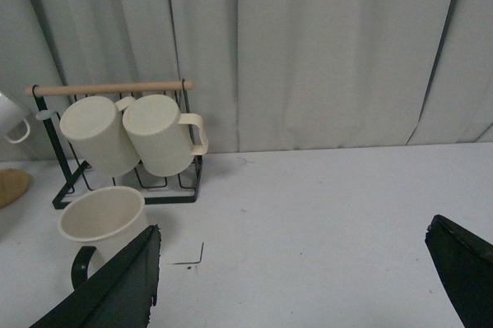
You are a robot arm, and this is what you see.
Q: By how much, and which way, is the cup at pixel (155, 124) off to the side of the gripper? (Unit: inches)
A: My estimate is 5.4 inches left.
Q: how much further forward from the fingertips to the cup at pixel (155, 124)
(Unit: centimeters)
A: 31.1 centimeters from the fingertips.
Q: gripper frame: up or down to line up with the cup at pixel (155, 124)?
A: Go down.
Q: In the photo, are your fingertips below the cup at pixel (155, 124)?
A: Yes.
